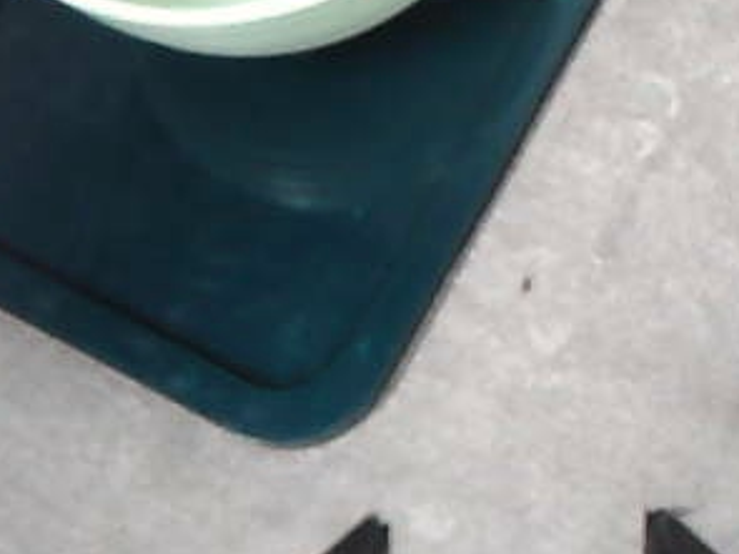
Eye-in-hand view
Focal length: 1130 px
(1) Depth reading at pixel <356, 214>?
A. 130 millimeters
B. 274 millimeters
Solution: B
(2) what is distance of pixel <522, 38> to the camera
A. 276 millimeters
B. 191 millimeters
C. 91 millimeters
D. 132 millimeters
Solution: A
(3) Say whether pixel <484, 392> is located less than 600 millimeters from the camera that shot this.
A. No
B. Yes
Solution: B
(4) Is pixel <462, 191> more than 100 millimeters from where the picture was taken?
A. Yes
B. No
Solution: A
(5) So how far away from us is pixel <86, 302> in this picture?
A. 185 millimeters
B. 280 millimeters
C. 122 millimeters
Solution: B
